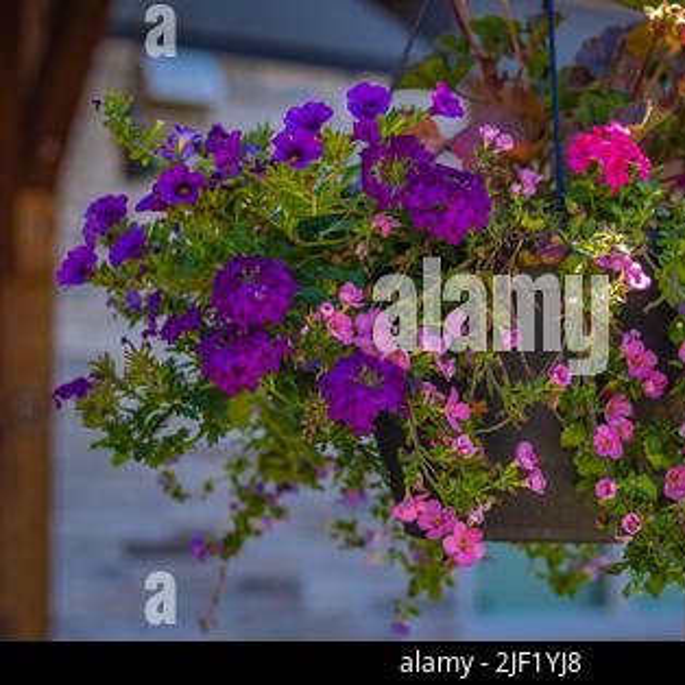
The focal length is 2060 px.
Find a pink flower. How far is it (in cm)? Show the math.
Position in the image: (609, 155)
Endpoints: (572, 142), (649, 169)
Apparent size = sqrt((649 - 572)**2 + (169 - 142)**2) = 82 px
Physical size ~ 5.5 cm
Depth = focal length * physical size / apparent size = 2060 * 5.5 / 82 = 138.2 cm
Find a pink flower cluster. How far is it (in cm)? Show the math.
Position in the image: (443, 529)
Endpoints: (404, 500), (483, 557)
Apparent size = sqrt((483 - 404)**2 + (557 - 500)**2) = 97 px
Physical size ~ 6.5 cm
Depth = focal length * physical size / apparent size = 2060 * 6.5 / 97 = 138.0 cm
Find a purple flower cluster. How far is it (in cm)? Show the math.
Position in the image: (243, 323)
Endpoints: (219, 387), (265, 258)
Apparent size = sqrt((265 - 219)**2 + (387 - 258)**2) = 137 px
Physical size ~ 9.1 cm
Depth = focal length * physical size / apparent size = 2060 * 9.1 / 137 = 136.8 cm
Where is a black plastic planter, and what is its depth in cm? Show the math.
Position in the image: (544, 437)
Endpoints: (417, 533), (673, 313)
Apparent size = sqrt((673 - 417)**2 + (533 - 313)**2) = 338 px
Physical size ~ 23.1 cm
Depth = focal length * physical size / apparent size = 2060 * 23.1 / 338 = 140.8 cm
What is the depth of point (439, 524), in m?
1.377
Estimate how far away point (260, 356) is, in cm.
136.8
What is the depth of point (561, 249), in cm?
142.2
